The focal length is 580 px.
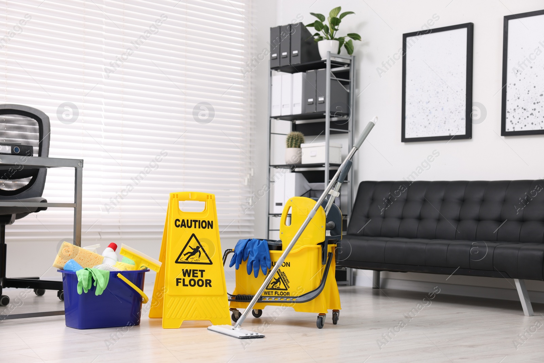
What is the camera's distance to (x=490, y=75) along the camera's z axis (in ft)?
12.8

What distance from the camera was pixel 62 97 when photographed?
4.21 m

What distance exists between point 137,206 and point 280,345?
2561 millimetres

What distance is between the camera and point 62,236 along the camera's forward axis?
4.16 m

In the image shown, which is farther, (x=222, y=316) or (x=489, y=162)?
(x=489, y=162)

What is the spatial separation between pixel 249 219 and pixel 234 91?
1152mm

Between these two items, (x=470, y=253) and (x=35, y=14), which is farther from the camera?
(x=35, y=14)

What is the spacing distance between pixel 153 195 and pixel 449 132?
7.55 ft

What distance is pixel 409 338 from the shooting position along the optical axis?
2.48 m

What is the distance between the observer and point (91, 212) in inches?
169

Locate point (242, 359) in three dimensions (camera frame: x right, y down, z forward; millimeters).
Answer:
(-103, 624, 2047)

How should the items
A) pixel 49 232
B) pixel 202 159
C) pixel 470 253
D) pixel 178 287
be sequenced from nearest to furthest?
pixel 178 287
pixel 470 253
pixel 49 232
pixel 202 159

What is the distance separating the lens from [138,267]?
274 cm

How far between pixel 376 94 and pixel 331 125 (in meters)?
0.44

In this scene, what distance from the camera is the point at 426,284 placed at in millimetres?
4172

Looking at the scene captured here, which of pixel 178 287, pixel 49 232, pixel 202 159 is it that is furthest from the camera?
pixel 202 159

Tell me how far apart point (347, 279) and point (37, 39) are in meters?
2.88

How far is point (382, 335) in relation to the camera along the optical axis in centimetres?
254

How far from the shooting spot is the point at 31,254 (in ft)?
13.1

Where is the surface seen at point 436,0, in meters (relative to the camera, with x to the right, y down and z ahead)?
(1.19, -1.31, 4.21)

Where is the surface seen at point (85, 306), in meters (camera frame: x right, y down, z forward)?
(-0.81, 0.54, 2.54)

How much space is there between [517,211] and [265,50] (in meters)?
2.73
